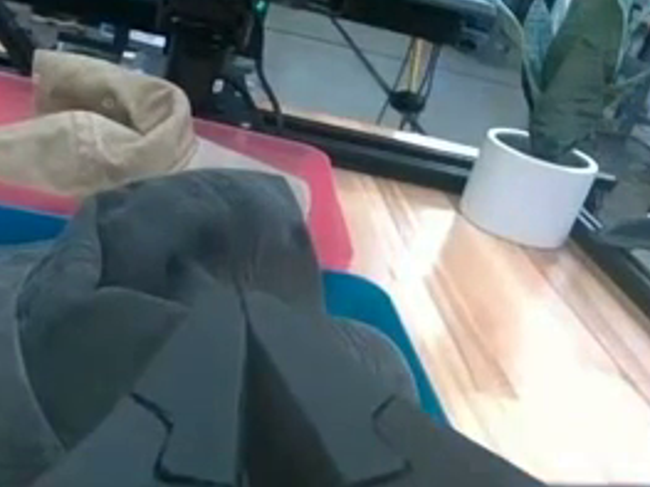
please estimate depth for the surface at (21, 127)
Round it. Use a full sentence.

Measured from the camera, the surface at (21, 127) is 0.41m away.

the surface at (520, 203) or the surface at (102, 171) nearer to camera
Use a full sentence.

Out of the surface at (520, 203) and the surface at (102, 171), closest to the camera is the surface at (102, 171).

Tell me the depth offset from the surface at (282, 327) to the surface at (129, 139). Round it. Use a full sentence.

Seen from the camera, the surface at (129, 139) lies further off than the surface at (282, 327) by about 0.34m.

